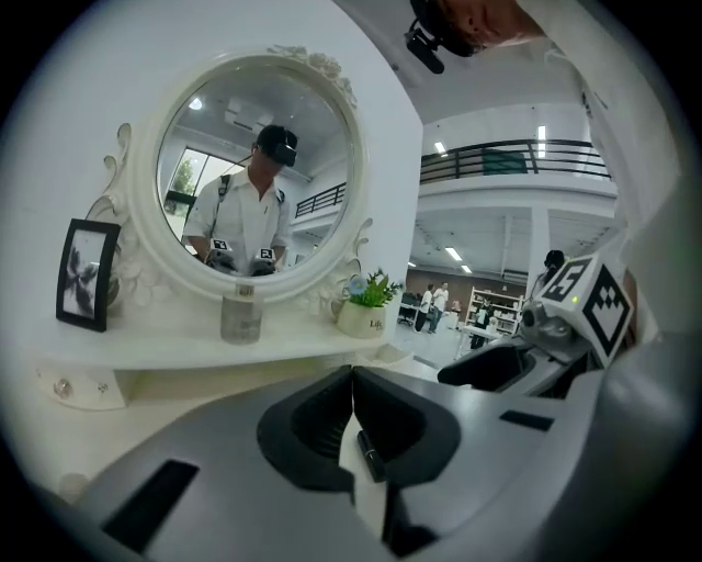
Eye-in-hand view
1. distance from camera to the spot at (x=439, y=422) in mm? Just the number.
42
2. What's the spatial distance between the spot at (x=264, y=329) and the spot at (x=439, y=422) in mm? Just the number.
348
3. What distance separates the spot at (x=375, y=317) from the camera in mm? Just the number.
393
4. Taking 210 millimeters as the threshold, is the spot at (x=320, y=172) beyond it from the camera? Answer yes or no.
Yes
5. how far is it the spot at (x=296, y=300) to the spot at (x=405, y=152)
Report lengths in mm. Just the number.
810
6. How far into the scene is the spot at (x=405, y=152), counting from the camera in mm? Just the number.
646
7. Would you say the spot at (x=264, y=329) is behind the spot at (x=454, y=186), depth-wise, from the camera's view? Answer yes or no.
No
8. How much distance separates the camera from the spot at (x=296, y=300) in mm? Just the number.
370
